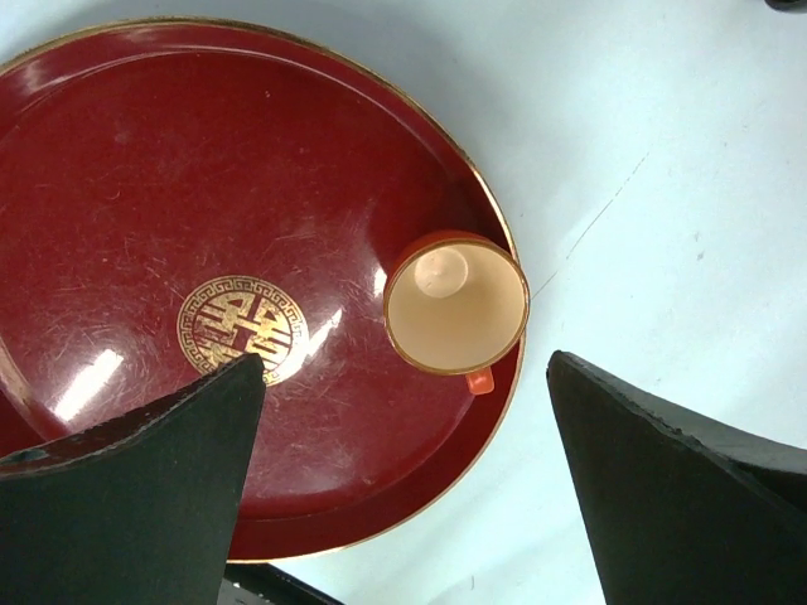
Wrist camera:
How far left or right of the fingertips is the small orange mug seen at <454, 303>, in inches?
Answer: Right: 1.0 in.
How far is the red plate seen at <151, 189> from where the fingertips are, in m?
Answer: 0.162 m.
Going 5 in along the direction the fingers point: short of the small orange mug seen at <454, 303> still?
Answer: No.
